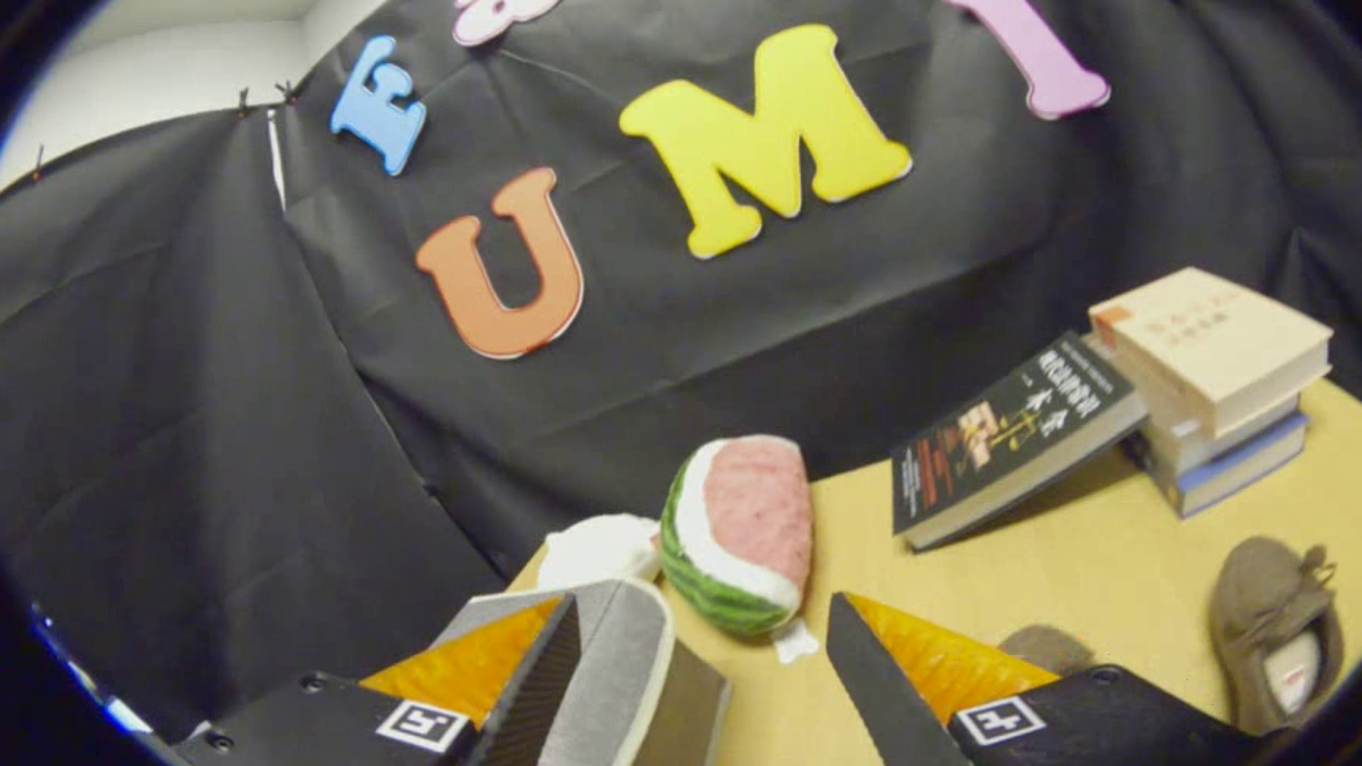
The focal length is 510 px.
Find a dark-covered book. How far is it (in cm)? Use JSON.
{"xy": [1059, 408], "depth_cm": 40.6}
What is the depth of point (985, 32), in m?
0.524
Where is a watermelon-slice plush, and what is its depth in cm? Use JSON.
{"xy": [736, 516], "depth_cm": 45.5}
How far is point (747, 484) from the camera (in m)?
0.500
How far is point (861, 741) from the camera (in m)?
0.247
